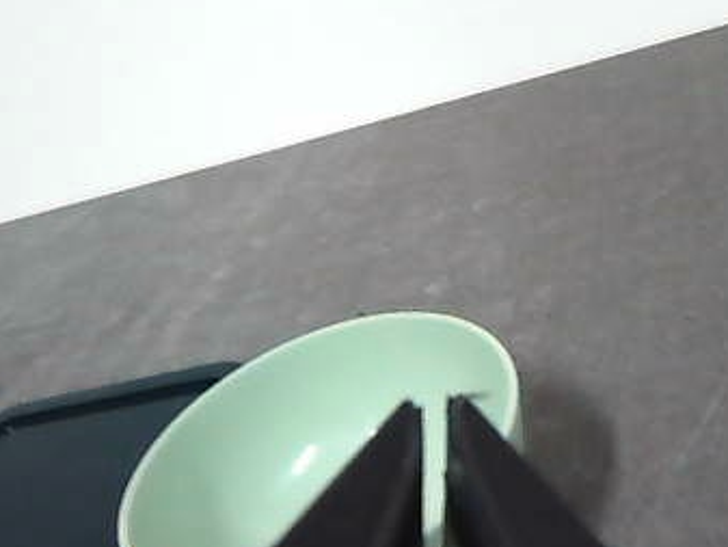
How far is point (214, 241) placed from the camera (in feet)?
2.181

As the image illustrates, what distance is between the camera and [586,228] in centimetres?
49.9

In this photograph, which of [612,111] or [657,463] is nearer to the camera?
[657,463]

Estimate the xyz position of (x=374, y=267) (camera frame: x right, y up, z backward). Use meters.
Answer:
(0.006, 0.004, -0.545)

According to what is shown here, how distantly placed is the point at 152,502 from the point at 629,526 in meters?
0.158

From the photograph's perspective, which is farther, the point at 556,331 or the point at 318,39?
the point at 318,39

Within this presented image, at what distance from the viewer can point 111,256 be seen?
709mm

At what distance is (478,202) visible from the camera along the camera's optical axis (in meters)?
0.571

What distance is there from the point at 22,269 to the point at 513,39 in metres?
0.403

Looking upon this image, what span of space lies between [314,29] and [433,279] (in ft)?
0.990

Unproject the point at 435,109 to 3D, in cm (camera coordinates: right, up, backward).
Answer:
(5.5, 12.7, -74.3)

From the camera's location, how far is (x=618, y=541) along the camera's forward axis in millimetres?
316

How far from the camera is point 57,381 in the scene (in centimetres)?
56.2

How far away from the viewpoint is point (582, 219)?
507 mm

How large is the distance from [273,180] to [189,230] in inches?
2.94

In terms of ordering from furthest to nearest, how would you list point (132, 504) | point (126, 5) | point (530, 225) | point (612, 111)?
1. point (126, 5)
2. point (612, 111)
3. point (530, 225)
4. point (132, 504)

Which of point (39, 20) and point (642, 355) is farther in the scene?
point (39, 20)

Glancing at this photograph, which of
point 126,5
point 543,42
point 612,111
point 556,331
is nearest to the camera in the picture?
point 556,331

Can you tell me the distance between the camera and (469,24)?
27.90 inches

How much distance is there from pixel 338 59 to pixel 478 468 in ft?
2.179

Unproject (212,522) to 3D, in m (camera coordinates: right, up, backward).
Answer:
(-0.053, -0.088, -0.361)

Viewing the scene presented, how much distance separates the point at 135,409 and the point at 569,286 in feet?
0.726

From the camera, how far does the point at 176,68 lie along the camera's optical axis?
77.1 centimetres
